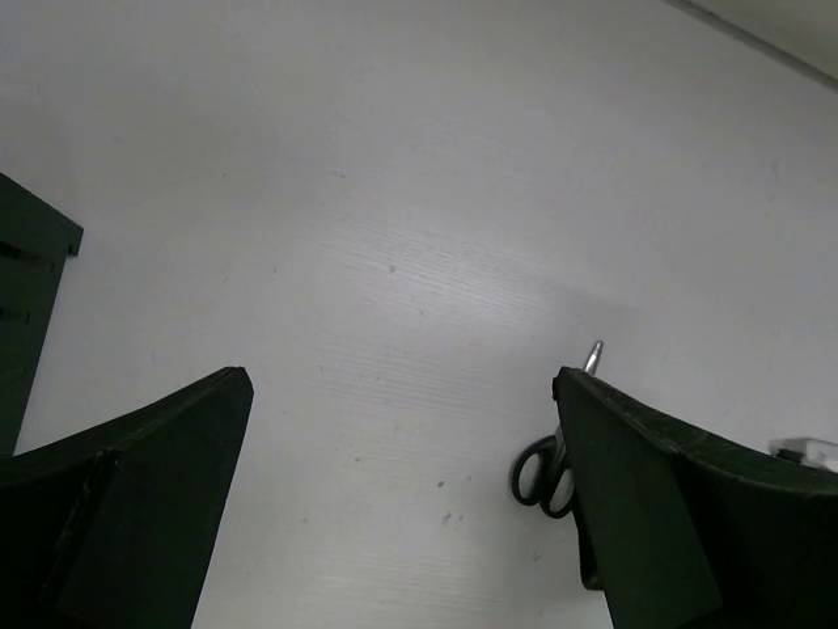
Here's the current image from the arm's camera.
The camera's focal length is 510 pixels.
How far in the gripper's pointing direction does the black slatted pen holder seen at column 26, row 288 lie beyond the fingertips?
Still 10.7 centimetres.
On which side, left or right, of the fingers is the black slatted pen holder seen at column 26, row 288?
Going by the photo, left.
